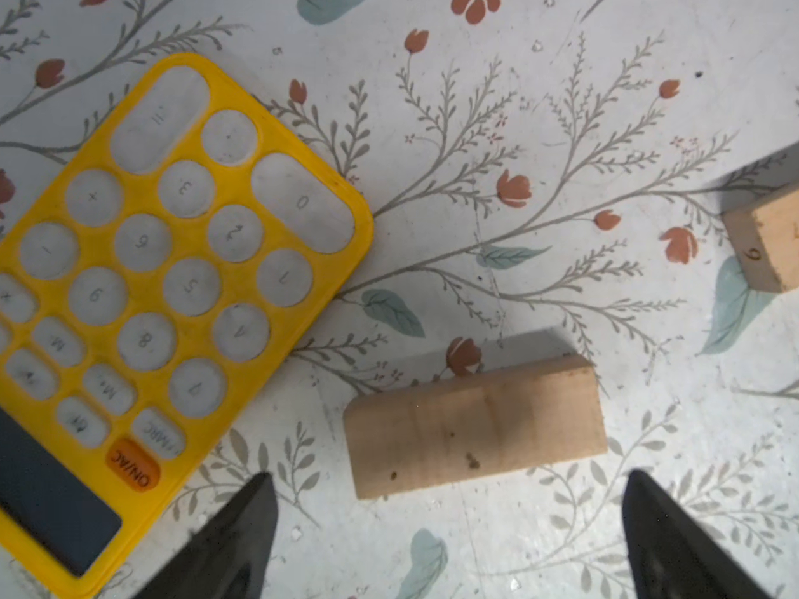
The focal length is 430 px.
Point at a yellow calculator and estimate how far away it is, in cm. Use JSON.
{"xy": [86, 370], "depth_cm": 12.6}
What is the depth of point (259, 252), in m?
0.130
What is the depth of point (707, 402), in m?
0.138
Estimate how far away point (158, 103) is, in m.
0.131
